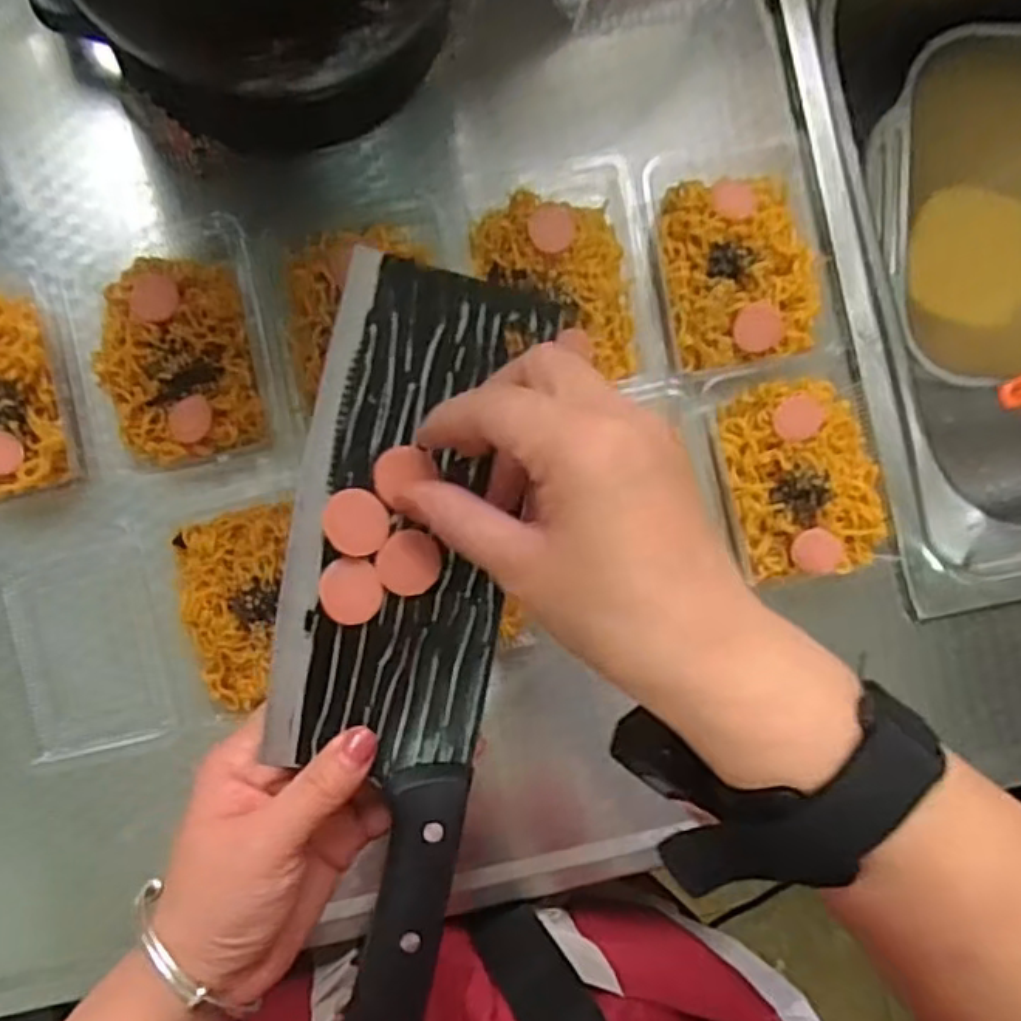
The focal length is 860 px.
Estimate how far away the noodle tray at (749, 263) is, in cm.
44.1
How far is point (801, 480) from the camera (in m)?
0.43
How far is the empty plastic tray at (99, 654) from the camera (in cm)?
44.0
